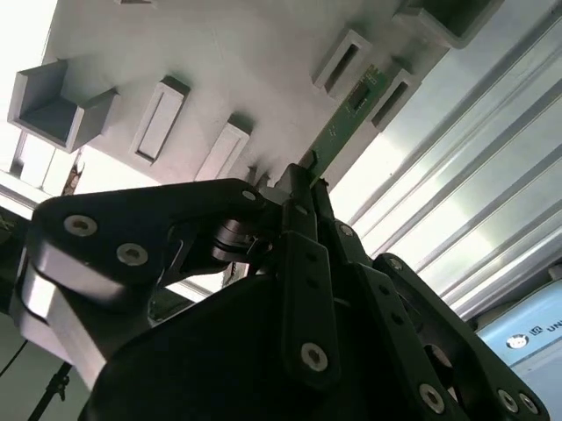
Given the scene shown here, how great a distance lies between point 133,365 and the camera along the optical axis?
0.057 metres

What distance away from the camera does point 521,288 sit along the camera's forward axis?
12.01 inches

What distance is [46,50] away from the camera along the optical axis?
216mm

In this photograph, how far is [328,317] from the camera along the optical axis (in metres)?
0.077

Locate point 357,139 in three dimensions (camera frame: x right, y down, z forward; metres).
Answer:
(0.053, -0.047, 0.237)

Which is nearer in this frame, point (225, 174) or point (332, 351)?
point (332, 351)

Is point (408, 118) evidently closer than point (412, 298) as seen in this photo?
No

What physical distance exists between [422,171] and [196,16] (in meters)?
0.184

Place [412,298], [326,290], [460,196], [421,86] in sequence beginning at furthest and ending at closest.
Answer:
[460,196] → [421,86] → [412,298] → [326,290]

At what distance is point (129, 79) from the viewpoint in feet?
0.726

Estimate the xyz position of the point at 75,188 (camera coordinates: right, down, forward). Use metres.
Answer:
(-0.164, -0.016, 0.277)

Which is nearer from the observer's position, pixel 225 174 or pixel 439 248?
pixel 225 174

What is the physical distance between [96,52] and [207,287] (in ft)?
0.693

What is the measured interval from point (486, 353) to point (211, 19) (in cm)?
20.8

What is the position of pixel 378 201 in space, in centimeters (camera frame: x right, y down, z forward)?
(7.7, -0.5, 26.9)

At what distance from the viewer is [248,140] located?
24.0 cm

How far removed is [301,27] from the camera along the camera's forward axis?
20.2 cm

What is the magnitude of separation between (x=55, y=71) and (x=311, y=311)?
0.224 m

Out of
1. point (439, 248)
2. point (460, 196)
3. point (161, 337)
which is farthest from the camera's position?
point (439, 248)

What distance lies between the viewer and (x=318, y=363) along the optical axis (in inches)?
2.56

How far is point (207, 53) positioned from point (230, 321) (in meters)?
0.185

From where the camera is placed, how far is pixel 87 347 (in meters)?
0.066

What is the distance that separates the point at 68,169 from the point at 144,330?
0.244m
